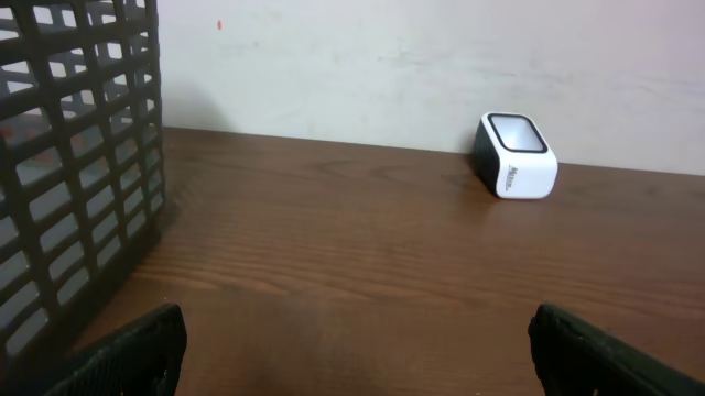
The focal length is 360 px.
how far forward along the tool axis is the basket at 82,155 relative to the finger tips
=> approx. 0.136 m
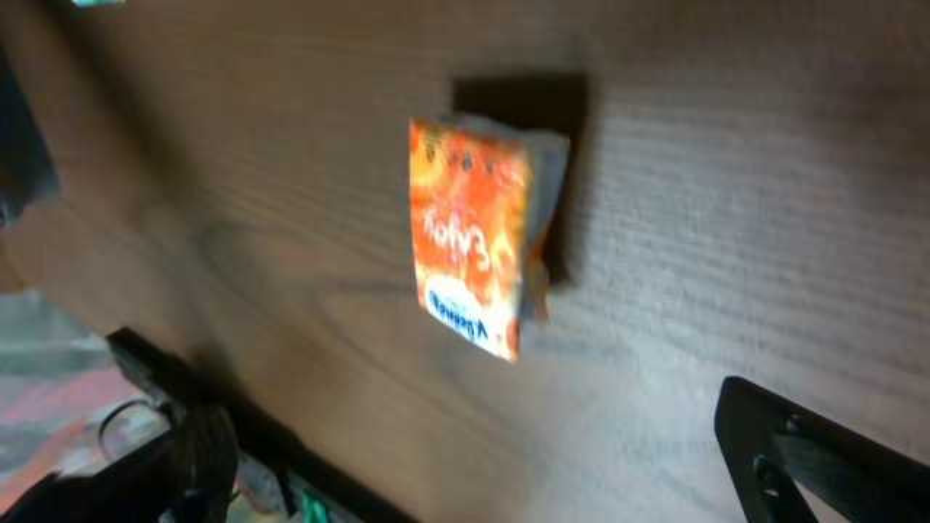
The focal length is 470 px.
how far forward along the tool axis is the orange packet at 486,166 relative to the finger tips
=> approx. 0.060 m
